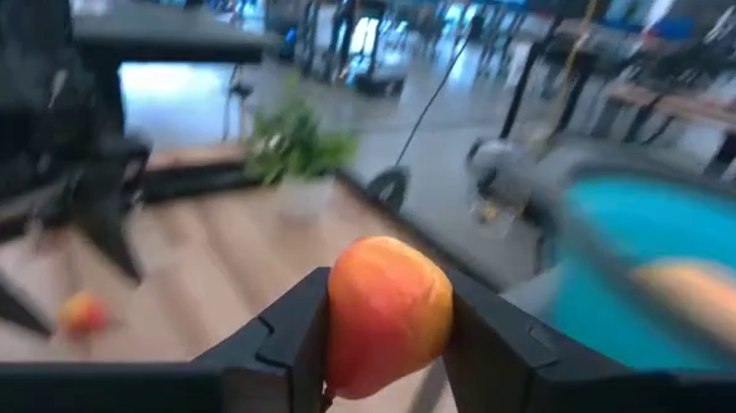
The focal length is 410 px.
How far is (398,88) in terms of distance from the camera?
4860 mm

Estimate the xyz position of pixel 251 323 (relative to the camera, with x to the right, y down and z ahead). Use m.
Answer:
(-0.021, 0.021, 0.071)

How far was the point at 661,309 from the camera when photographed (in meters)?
0.133

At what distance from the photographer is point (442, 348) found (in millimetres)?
91

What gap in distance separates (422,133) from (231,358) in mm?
3829

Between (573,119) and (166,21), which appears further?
(573,119)

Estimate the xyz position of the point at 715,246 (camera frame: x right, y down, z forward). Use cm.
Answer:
(20.9, 2.4, 25.1)

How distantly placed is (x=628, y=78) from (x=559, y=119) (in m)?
0.467

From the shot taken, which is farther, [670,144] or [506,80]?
[506,80]

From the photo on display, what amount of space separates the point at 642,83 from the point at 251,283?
3.052 metres

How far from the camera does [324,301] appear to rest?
3.36 inches

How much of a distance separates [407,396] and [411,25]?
203.45 inches

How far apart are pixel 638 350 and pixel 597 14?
2.773 m

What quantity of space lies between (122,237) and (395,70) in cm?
494.3

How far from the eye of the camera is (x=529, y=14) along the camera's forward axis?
285.9 cm

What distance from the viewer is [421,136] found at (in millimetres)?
3717

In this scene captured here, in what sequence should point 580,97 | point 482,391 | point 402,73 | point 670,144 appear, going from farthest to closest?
1. point 402,73
2. point 670,144
3. point 580,97
4. point 482,391

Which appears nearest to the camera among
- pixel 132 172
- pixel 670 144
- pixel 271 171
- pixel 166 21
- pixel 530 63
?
pixel 132 172

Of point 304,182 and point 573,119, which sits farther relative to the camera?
point 573,119

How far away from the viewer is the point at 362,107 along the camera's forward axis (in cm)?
413.9

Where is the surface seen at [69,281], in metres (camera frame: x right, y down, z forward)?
(-0.297, 0.075, 0.390)

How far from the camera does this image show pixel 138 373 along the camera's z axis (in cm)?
3.3

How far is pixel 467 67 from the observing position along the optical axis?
5.167m
